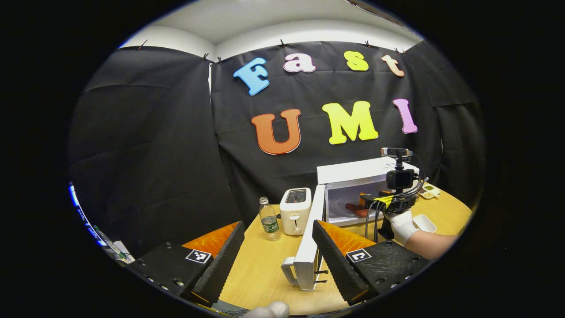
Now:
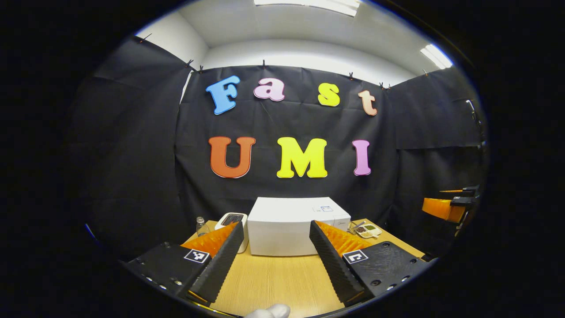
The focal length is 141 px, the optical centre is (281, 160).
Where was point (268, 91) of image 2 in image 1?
[298, 64]
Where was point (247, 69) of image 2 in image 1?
[268, 50]
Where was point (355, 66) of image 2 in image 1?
[366, 36]
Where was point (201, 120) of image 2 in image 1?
[237, 104]
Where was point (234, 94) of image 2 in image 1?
[264, 73]
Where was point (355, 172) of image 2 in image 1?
[404, 130]
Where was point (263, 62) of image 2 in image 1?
[281, 42]
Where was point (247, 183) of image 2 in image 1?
[301, 155]
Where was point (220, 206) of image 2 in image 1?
[275, 185]
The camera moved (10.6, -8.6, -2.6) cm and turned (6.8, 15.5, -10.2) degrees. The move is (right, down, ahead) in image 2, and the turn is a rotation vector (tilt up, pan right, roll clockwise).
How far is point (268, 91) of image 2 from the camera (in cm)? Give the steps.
In image 1: (298, 64)
Lens distortion: too large to triangulate
Depth by eye ≈ 90.2 cm
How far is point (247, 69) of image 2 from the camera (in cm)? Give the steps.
In image 1: (268, 50)
Lens distortion: too large to triangulate
Depth by eye ≈ 86.6 cm
